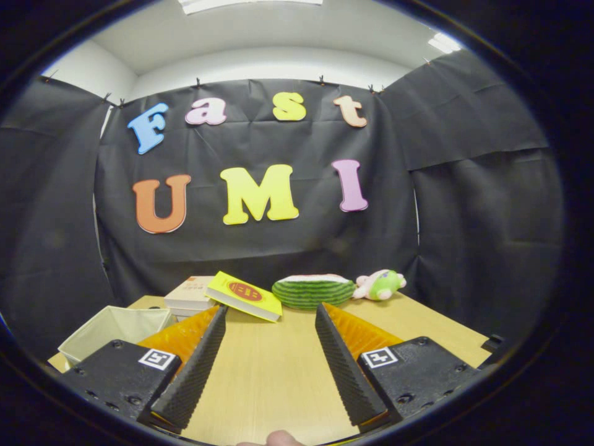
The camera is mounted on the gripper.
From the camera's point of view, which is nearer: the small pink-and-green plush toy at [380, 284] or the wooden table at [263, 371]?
wooden table
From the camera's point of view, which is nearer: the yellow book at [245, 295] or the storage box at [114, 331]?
storage box
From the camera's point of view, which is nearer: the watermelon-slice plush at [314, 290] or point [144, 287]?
watermelon-slice plush at [314, 290]
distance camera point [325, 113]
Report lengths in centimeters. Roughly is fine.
96
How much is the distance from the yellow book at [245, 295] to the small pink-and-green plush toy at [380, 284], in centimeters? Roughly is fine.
46
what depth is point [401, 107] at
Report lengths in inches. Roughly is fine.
36
